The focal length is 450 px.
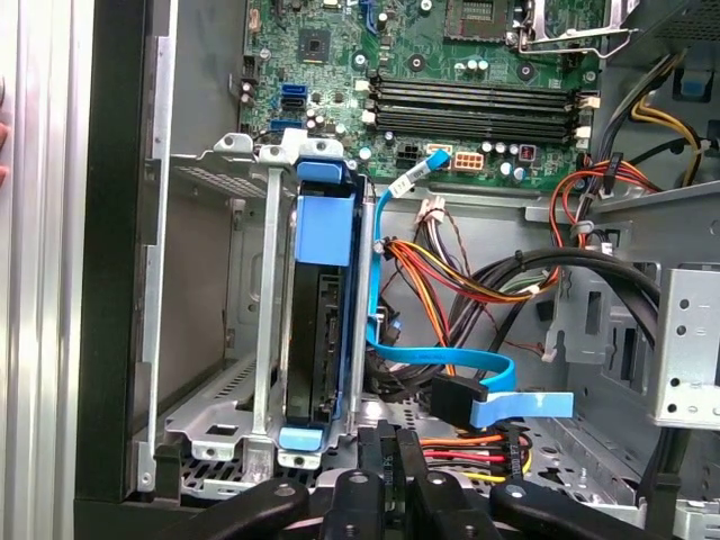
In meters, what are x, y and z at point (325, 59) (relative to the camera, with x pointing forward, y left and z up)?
(0.305, 0.024, 0.149)

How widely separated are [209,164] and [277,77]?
149 mm

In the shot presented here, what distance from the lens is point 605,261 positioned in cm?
23.3

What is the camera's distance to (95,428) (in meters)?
0.16

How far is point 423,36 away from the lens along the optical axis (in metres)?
0.30

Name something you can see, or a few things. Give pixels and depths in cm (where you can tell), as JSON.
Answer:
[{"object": "disk", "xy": [326, 338], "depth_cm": 18.1}, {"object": "blue data cable", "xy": [473, 366]}]

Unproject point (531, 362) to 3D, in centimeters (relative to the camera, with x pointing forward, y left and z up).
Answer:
(32.7, -12.7, -6.4)

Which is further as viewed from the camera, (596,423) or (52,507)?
(52,507)

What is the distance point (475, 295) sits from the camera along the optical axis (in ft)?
0.84

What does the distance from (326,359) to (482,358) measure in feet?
0.23

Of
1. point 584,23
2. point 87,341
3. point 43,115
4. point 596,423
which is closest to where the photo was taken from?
point 87,341

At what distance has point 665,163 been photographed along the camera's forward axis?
313 mm

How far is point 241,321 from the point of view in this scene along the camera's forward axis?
33.1cm

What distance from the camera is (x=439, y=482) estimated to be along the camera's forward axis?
0.11m

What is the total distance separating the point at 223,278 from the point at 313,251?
16.0 centimetres

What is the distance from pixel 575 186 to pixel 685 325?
16.1 centimetres

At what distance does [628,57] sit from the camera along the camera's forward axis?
0.30m

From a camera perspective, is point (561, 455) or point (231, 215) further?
point (231, 215)
